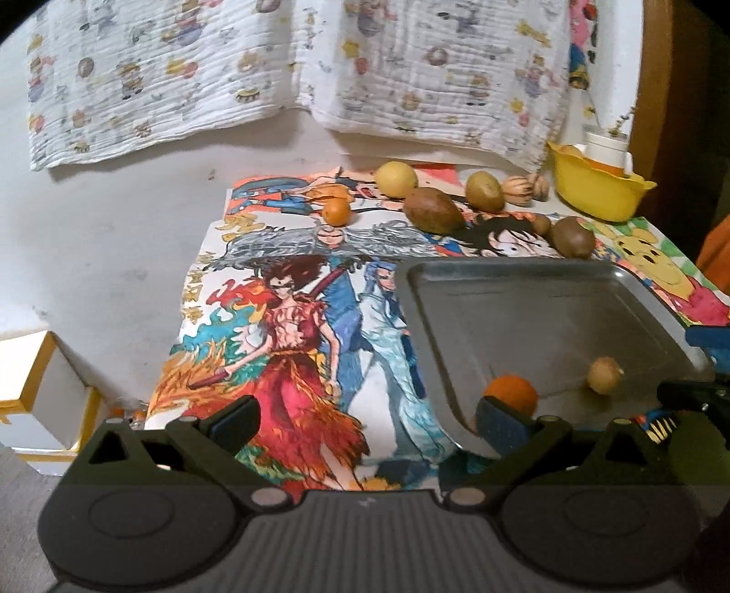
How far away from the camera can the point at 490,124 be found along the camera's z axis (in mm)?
482

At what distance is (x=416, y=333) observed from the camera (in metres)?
0.236

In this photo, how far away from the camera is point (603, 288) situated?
31.8 centimetres

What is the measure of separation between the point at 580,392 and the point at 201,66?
0.599 meters

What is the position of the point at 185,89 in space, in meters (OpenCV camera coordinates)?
(-0.273, -0.339, 0.365)

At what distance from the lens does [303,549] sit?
44mm

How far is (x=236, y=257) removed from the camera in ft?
1.022

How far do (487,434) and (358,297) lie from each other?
0.181m

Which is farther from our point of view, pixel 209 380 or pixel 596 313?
pixel 596 313

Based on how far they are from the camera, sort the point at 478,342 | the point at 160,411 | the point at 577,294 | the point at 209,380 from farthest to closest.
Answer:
the point at 577,294 → the point at 478,342 → the point at 209,380 → the point at 160,411

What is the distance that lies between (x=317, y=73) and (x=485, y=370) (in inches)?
16.56

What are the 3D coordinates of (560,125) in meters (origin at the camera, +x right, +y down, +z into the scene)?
(0.380, -0.378, 0.510)

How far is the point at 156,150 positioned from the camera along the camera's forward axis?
421mm

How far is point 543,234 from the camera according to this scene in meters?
0.405

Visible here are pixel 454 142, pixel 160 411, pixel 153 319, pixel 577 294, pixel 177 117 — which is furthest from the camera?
pixel 153 319

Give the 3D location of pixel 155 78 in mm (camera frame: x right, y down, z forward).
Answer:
(-321, -359, 336)

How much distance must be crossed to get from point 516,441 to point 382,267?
234 millimetres

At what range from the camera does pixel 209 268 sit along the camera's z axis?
0.284 m

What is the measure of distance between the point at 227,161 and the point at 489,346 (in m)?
0.477

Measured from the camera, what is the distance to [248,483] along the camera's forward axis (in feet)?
0.204

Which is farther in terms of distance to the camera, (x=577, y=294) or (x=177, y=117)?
(x=177, y=117)

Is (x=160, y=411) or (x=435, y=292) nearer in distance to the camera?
(x=160, y=411)

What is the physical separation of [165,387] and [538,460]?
0.215 metres
